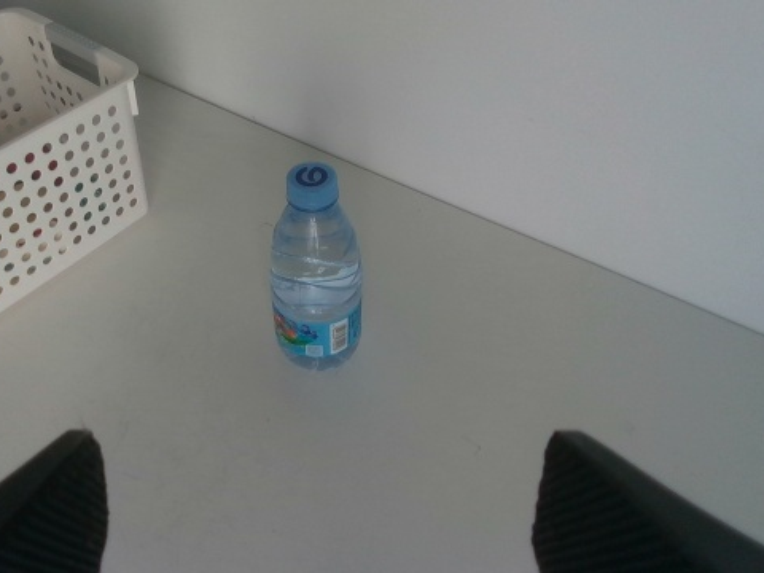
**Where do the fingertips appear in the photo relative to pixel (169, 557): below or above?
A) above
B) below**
A) above

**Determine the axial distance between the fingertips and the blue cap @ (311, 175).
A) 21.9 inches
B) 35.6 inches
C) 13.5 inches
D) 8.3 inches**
C) 13.5 inches

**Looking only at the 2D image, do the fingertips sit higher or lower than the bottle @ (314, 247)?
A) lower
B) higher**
A) lower

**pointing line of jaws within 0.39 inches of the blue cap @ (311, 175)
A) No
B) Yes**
A) No

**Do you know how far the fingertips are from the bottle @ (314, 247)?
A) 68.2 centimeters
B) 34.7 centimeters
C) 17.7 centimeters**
B) 34.7 centimeters

